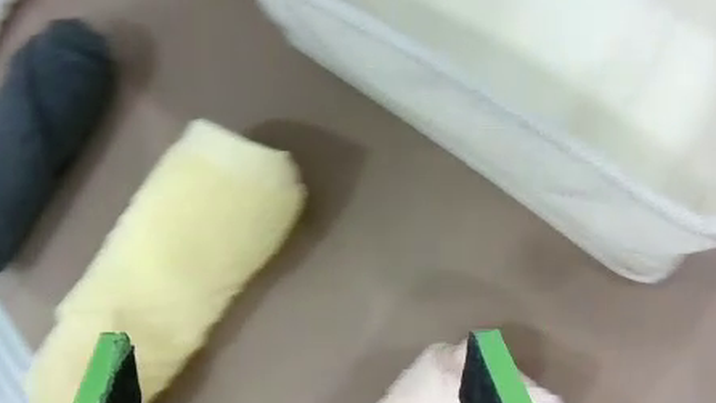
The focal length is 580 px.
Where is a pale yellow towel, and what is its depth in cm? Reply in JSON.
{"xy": [217, 206], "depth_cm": 30.1}
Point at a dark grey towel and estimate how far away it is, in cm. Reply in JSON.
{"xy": [45, 109], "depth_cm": 36.8}
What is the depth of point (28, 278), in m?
0.435
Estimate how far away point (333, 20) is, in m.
0.239
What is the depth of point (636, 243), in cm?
22.0
